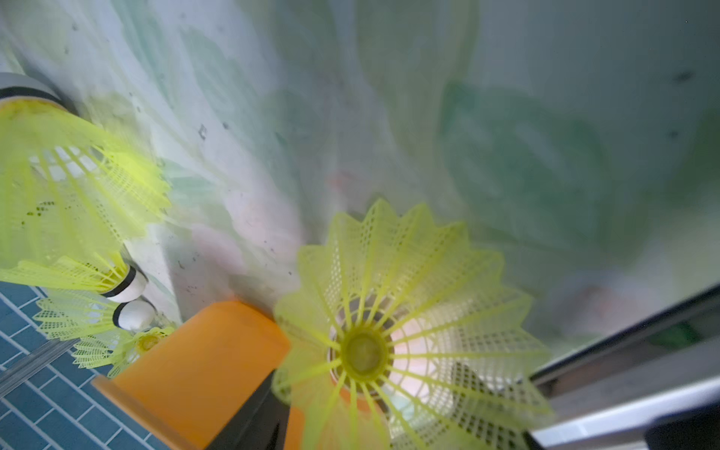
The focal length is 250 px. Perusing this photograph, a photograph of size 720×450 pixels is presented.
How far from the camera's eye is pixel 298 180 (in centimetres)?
9.2

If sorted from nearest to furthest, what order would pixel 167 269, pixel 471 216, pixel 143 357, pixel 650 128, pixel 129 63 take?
pixel 650 128 < pixel 471 216 < pixel 129 63 < pixel 143 357 < pixel 167 269

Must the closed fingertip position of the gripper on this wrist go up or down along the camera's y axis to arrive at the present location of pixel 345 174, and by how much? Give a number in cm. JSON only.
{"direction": "up", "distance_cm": 6.8}

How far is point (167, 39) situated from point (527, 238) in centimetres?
12.6

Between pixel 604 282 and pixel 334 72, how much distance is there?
8.8 cm

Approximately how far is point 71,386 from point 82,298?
2.285 feet

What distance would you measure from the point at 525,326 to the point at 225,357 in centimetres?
13.0

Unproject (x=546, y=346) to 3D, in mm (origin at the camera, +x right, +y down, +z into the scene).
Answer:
(61, 36, 84)

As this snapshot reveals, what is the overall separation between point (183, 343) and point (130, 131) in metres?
0.097

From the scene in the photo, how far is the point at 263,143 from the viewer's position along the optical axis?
0.090 meters

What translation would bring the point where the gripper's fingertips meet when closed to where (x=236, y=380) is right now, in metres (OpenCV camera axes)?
(-0.059, 0.014, 0.023)

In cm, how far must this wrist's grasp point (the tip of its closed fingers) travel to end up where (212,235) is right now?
10.2

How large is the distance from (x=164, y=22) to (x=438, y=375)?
14.1 cm

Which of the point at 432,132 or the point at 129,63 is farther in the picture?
the point at 129,63

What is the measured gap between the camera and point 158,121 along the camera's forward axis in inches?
4.17

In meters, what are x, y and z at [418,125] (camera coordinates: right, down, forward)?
(0.015, -0.026, 0.066)

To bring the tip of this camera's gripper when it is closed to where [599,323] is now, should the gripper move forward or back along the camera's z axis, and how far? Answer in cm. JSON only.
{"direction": "back", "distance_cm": 2.2}

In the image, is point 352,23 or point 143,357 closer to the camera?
point 352,23

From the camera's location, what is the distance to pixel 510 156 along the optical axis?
0.061 m

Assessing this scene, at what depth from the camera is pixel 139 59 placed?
9.2cm

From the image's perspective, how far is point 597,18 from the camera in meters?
0.044

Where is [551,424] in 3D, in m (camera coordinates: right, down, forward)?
(0.078, 0.073, 0.103)

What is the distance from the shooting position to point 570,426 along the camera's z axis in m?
0.098

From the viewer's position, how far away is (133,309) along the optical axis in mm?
241

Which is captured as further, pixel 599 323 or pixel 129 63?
pixel 129 63

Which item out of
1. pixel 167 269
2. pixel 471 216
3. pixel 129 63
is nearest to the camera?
pixel 471 216

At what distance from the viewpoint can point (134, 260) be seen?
0.205m
